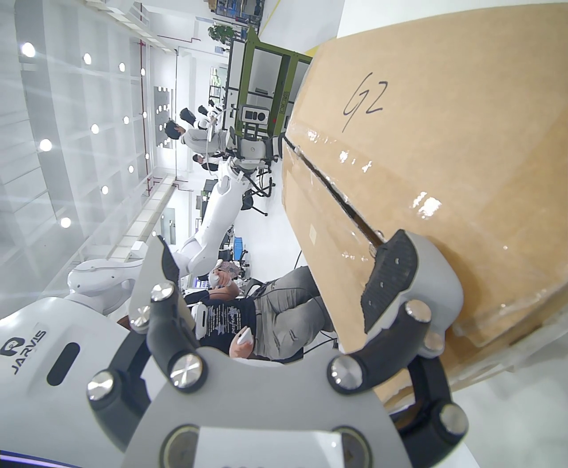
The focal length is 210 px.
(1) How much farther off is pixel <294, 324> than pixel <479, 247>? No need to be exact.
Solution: 830 millimeters
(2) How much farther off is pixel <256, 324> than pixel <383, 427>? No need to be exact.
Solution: 1002 millimeters
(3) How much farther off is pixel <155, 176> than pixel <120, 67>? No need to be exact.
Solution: 1405 millimeters
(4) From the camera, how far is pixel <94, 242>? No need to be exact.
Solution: 4574 millimeters
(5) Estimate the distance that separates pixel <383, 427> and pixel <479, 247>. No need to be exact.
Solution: 71 millimeters
